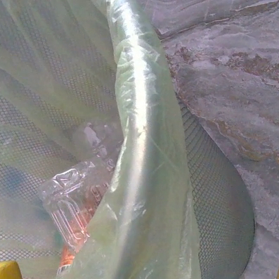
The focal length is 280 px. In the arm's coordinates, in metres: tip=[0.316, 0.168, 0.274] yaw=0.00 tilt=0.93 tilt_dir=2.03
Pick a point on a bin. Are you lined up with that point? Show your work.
Bin: pixel (139, 176)
Spot straight below the gripper: (150, 272)
Error right in the image ≈ 0.014 m (measured in the arm's xy plane; from this camera angle, the point appears left of the landing spot)
Error up in the image ≈ 0.024 m
Image right, in the arm's axes = (cos(yaw), sin(yaw)) = (cos(0.00), sin(0.00)) = (1.000, 0.000)
Image up, in the arm's axes = (-sin(yaw), cos(yaw)) = (0.000, 1.000)
Move = error right · image right + error up · image up = 0.014 · (1.000, 0.000) + 0.024 · (0.000, 1.000) = (0.014, 0.024) m
Goal = tip + move = (0.316, 0.168) + (0.014, 0.024) = (0.330, 0.192) m
Distance to move = √(0.014² + 0.024²) = 0.028 m
Lined up (within 0.02 m)? 0.028 ≥ 0.02, so no
